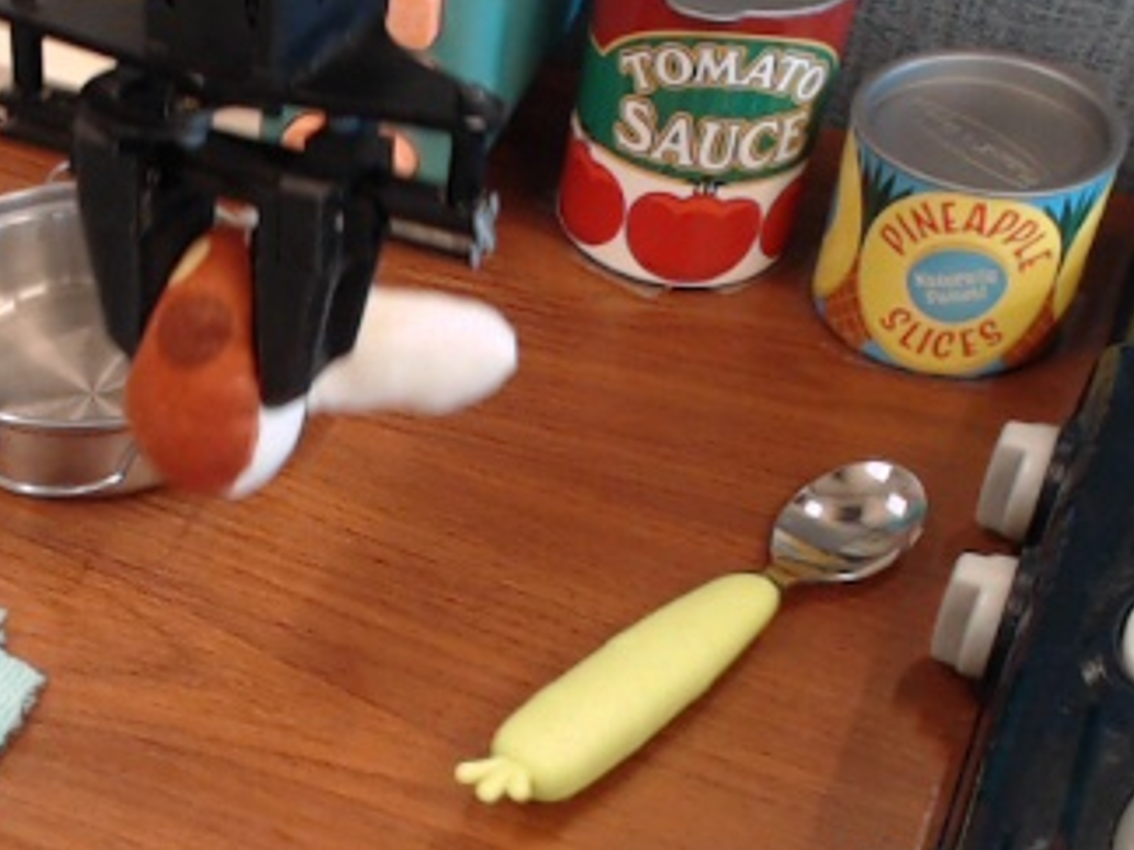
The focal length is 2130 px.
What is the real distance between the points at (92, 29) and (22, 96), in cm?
2.6
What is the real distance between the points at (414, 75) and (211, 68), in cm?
3.6
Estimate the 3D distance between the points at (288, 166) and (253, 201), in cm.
1.0
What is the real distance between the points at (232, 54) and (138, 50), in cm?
2.1
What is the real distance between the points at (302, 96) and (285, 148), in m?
0.024
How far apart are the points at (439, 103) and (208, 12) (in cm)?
4.3
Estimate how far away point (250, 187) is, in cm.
39.2
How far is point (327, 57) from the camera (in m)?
0.382
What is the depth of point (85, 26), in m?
0.390
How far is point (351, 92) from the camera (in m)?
0.370
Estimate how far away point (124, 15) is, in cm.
39.4
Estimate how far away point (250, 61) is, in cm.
36.9
